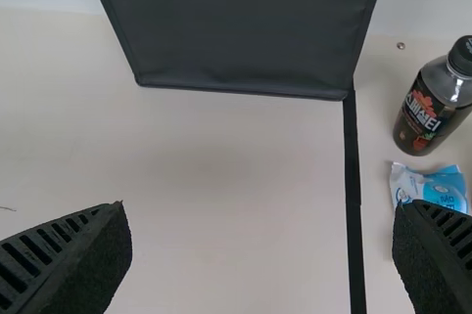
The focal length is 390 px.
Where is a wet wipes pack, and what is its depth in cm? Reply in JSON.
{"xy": [442, 187], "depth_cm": 44.0}
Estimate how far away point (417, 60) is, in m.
0.59
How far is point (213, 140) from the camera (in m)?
0.50
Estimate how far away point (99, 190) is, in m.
0.46
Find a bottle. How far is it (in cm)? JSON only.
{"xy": [448, 87], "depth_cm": 40.4}
